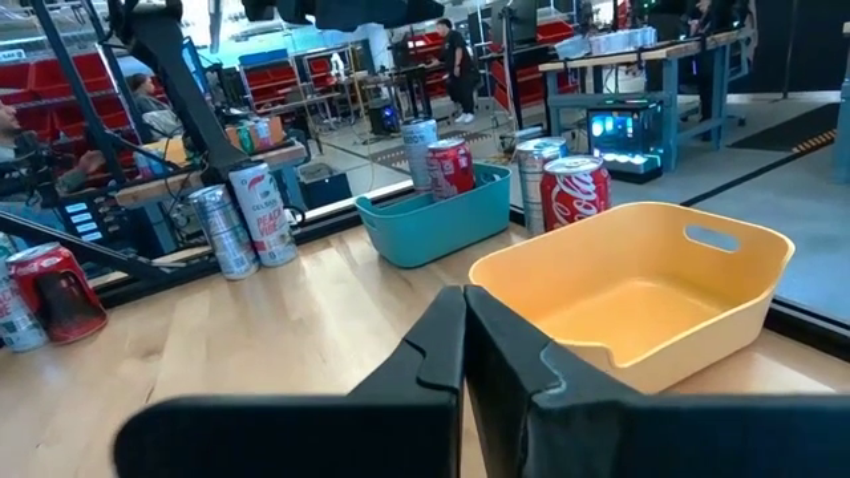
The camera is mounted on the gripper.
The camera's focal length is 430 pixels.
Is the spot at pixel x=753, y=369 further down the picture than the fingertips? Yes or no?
yes
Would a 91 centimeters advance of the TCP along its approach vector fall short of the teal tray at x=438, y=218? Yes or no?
no
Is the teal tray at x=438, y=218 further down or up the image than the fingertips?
up
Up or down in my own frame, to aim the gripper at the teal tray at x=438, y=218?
down
